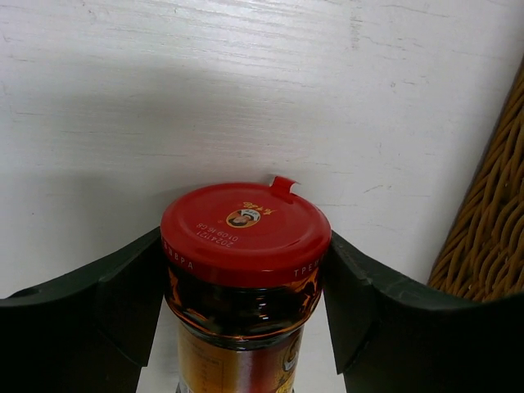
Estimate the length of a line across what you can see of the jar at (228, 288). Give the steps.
Real size ≈ 5.8 cm
Endpoints: (165, 293), (320, 282)
Apparent size = √((320 − 165)² + (293 − 282)²) = 155 px
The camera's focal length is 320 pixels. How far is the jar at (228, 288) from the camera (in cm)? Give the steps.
Depth = focal length × real size ÷ apparent size = 320 × 5.8 ÷ 155 = 12.0 cm
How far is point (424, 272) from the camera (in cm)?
21.5
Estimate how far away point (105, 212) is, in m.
0.148
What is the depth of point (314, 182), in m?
0.166
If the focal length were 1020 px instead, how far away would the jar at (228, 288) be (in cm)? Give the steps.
Depth = focal length × real size ÷ apparent size = 1020 × 5.8 ÷ 155 = 38.2 cm
